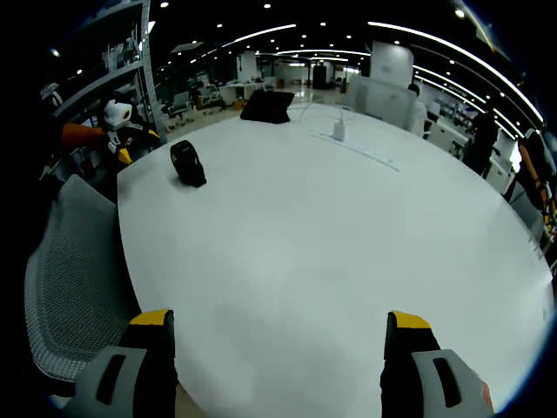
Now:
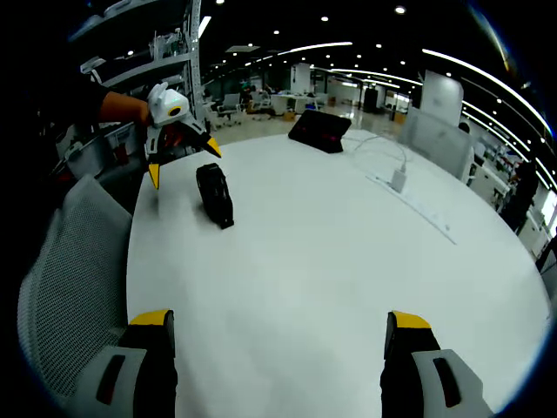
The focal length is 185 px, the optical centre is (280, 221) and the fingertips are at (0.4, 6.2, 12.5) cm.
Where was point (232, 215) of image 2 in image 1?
[204, 176]
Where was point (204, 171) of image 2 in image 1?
[178, 147]
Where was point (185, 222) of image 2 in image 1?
[166, 192]
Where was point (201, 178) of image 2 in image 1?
[175, 152]
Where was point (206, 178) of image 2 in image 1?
[180, 151]
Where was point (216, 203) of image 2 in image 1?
[189, 170]
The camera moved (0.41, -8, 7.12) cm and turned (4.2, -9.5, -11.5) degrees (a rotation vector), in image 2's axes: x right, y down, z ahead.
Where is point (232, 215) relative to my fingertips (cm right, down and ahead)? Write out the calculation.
Same point in image 1: (204, 176)
Lens distortion: too large to triangulate
Estimated depth ≈ 30.6 cm
Right of the camera ≈ -8.1 cm
Down from the camera ≈ -1.1 cm
Offset = (right, down, depth) − fingertips = (-8.1, -1.1, 30.6) − (0.4, 6.2, 12.5) = (-8.5, -7.3, 18.1) cm
Is that point where the fingertips would close? no
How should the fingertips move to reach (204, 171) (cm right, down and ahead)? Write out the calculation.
Same point in image 1: (178, 147)
Lens distortion: too large to triangulate
Estimated depth ≈ 28.7 cm
Right of the camera ≈ -12.9 cm
Down from the camera ≈ -8.5 cm
Offset = (right, down, depth) − fingertips = (-12.9, -8.5, 28.7) − (0.4, 6.2, 12.5) = (-13.3, -14.7, 16.2) cm
Is that point where the fingertips would close? no
